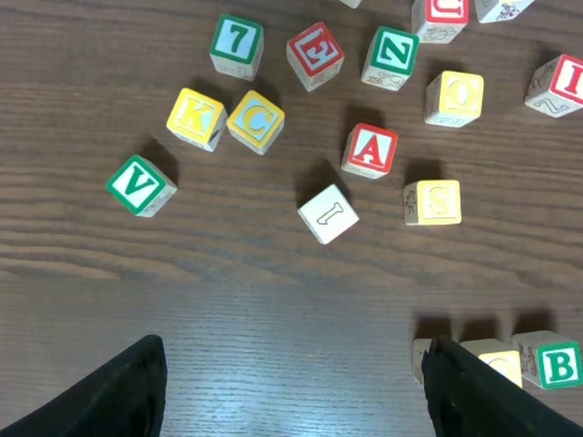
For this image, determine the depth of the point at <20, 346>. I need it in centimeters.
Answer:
About 28.5 cm.
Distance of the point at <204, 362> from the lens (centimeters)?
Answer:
About 28.9 cm.
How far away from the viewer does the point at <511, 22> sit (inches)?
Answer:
About 12.0 in.
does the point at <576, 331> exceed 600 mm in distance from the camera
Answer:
No.
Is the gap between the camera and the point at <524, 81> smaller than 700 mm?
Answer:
Yes.
